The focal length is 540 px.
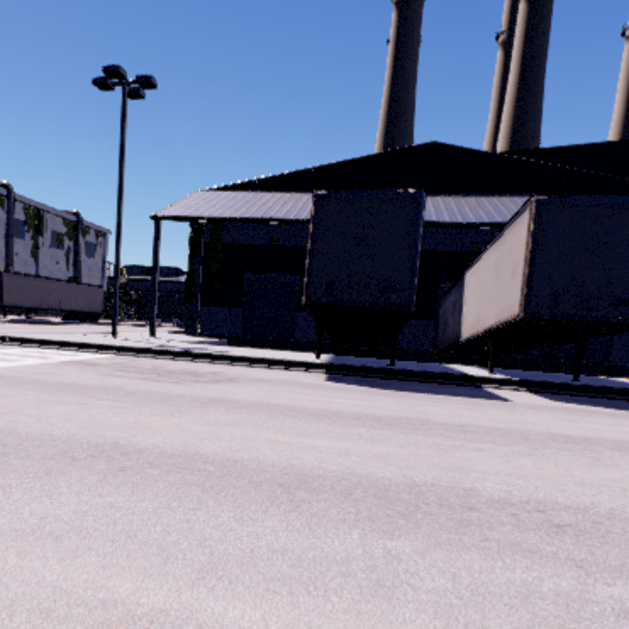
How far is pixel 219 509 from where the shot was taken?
135 inches

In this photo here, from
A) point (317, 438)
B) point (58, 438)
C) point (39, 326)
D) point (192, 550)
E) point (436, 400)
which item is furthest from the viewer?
point (39, 326)

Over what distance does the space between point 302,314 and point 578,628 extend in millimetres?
27265

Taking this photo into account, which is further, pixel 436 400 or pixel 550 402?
pixel 550 402

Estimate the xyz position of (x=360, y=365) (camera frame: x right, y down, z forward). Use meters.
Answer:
(1.18, 1.52, 15.56)

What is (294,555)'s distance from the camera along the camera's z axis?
9.39 ft

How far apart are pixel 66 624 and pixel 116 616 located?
20 cm

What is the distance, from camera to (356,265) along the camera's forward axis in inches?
540

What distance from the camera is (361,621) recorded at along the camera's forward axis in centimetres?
227

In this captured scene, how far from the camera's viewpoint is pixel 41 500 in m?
3.19

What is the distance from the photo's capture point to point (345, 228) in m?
13.8

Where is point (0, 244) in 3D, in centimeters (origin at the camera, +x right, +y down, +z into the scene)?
(-4070, -896, 6652)

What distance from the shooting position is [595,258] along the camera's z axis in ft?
44.3

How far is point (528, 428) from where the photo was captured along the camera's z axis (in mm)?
8463

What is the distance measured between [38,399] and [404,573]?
5.96m

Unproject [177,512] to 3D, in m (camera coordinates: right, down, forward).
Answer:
(-0.89, 1.29, 3.28)

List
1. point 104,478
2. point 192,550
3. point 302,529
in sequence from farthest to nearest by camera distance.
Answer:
1. point 104,478
2. point 302,529
3. point 192,550

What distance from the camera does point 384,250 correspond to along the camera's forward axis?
13703mm

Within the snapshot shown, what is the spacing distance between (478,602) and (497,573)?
0.42 meters

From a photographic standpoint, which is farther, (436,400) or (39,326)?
(39,326)

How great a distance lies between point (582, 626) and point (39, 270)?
83.0 m

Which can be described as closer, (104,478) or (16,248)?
(104,478)

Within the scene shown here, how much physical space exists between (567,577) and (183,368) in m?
11.2
